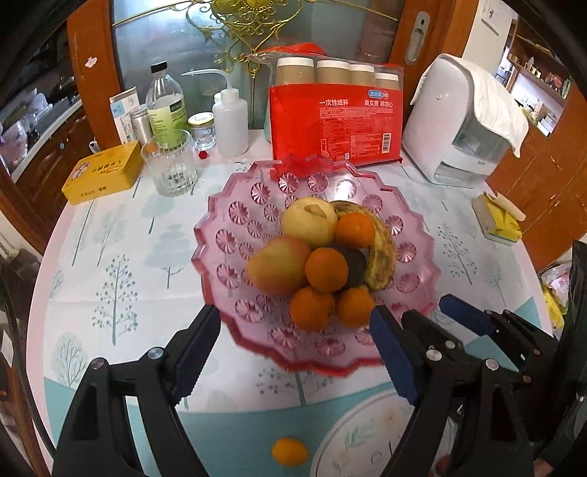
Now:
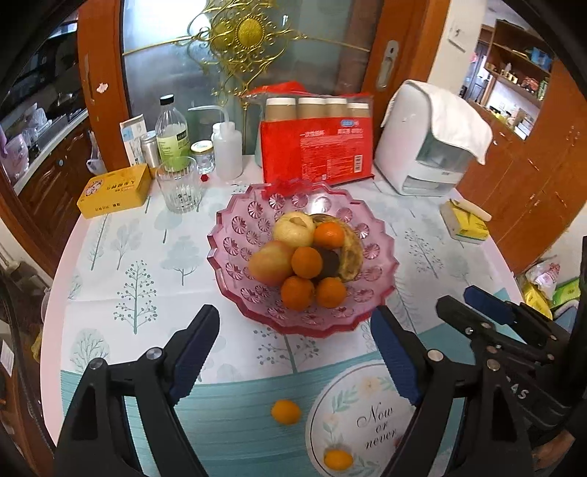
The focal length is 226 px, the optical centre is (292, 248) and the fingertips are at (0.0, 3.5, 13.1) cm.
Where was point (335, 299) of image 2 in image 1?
[361, 316]
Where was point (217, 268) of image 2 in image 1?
[204, 273]
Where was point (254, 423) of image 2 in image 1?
[250, 462]
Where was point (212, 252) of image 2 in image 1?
[199, 251]
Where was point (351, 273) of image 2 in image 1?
[381, 281]
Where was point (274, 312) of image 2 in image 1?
[279, 335]
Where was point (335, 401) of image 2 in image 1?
[349, 436]
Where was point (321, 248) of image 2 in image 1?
[345, 247]
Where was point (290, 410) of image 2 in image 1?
[294, 450]
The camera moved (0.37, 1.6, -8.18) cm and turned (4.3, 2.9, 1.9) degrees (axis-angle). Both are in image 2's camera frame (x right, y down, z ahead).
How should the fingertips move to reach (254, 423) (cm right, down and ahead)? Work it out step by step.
Same point in image 1: (250, 462)
Lens distortion: too large to triangulate
Depth by eye: about 22.0 cm
Right of the camera: about -4.8 cm
Down from the camera: about 22.0 cm
From the fingertips = (right, down, depth) - fingertips = (-4.8, 22.0, 22.0) - (0.0, 3.5, 13.1) = (-4.8, 18.5, 8.9) cm
Between the fingers? no
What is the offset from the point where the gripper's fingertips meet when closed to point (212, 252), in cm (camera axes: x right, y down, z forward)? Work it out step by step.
Same point in image 1: (199, 251)
Lens distortion: small
With the camera's turn undone = (199, 251) rotated by (-4.3, -2.9, -1.9) degrees = (185, 272)
Shift in x = 185 - 212 = -27 px
Pixels from centre = 185 - 292 = -107 px
Depth = (focal length * move right - pixels from centre * move ahead) / shift = (226 * 0.37 - (-107) * (-8.18)) / (-27) = (83.62 - 875.26) / (-27) = -791.64 / (-27) = 29.3 cm
Right of the camera: about -10.8 cm
Down from the camera: about 0.5 cm
From the fingertips = (right, down, depth) - fingertips = (-10.8, 0.5, 29.3) - (0.0, 3.5, 13.1) = (-10.8, -3.0, 16.2) cm
Between the fingers? no
